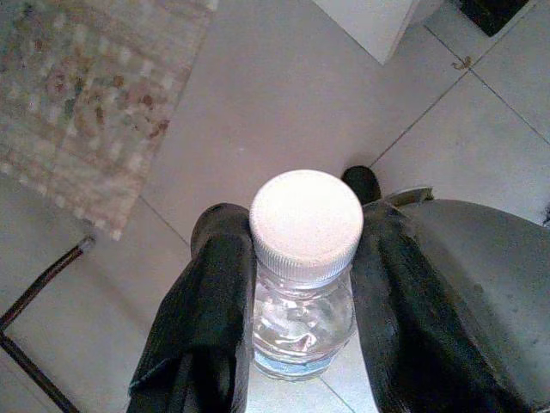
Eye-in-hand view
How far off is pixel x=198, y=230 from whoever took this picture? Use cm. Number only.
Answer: 9.8
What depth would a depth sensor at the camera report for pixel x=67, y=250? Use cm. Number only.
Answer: 78.5
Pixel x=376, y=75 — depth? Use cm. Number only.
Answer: 60.6
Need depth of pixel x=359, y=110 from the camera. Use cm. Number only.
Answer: 61.9
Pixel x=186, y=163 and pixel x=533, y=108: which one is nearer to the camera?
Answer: pixel x=533, y=108
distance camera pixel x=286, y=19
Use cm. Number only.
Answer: 62.8
